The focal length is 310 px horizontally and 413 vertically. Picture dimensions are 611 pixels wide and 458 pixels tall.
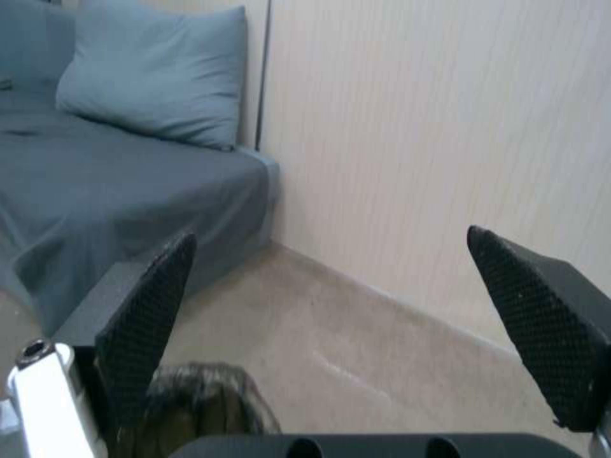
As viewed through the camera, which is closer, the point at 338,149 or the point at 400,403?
the point at 400,403

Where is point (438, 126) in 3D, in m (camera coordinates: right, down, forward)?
(0.420, -0.247, 0.983)

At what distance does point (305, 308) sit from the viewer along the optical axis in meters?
1.026

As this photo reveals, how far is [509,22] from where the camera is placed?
845 mm

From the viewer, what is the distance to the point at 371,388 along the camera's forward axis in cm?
80.7

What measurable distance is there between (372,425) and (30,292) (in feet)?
2.342

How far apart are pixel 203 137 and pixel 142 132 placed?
0.703 ft

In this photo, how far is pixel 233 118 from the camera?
3.927 ft

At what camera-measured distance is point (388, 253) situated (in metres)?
1.153

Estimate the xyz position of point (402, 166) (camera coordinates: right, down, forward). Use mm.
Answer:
(328, -162, 1062)

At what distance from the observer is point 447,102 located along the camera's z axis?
958mm

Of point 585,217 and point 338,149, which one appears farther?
point 338,149

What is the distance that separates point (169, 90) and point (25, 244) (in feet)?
2.260

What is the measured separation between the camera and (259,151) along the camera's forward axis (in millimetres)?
1315

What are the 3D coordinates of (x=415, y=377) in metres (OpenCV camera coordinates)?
(0.307, 0.312, 0.876)

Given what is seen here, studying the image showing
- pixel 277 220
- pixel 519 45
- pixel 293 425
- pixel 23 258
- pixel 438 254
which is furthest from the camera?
pixel 277 220

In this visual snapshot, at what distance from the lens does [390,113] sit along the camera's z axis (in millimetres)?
1043

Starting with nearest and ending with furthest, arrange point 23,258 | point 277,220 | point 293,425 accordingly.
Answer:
point 23,258 < point 293,425 < point 277,220

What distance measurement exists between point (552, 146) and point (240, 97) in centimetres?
108.3

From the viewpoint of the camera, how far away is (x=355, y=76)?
1.067 m

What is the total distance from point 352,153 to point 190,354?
729mm

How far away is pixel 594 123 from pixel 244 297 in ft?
3.430

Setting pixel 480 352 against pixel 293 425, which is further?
pixel 480 352
